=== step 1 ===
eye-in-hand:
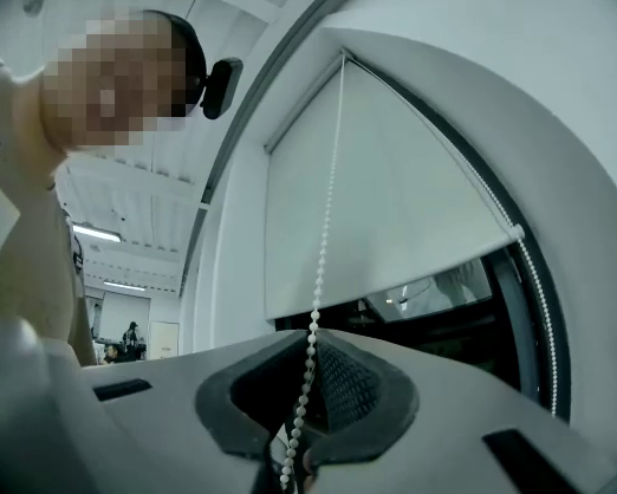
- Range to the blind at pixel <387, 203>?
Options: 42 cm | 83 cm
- 42 cm
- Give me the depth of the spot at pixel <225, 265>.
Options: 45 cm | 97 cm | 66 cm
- 66 cm
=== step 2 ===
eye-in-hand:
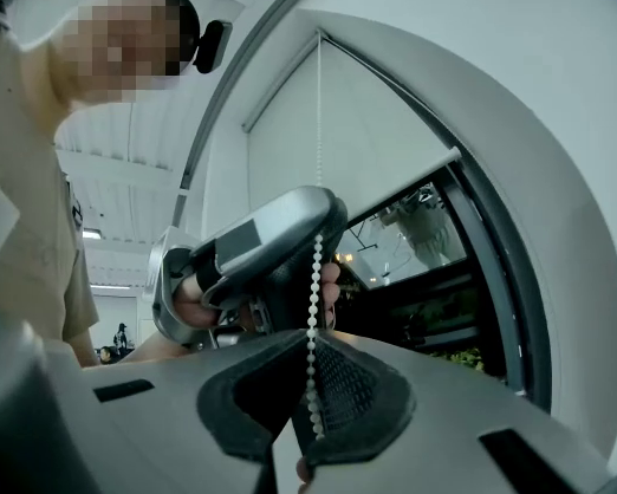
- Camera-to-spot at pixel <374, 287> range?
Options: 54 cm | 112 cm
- 112 cm
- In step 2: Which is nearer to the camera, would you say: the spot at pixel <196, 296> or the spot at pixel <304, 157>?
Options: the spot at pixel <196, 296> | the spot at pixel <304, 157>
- the spot at pixel <196, 296>
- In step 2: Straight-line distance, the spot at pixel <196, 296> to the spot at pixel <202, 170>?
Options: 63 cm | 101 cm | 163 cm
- 163 cm
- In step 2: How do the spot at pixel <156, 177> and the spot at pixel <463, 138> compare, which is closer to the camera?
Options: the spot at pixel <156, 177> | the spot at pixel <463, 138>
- the spot at pixel <463, 138>
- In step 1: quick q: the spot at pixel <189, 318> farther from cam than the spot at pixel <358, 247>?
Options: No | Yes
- Yes
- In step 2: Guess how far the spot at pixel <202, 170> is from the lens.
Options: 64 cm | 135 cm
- 135 cm
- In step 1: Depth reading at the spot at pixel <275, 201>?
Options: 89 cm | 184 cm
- 89 cm
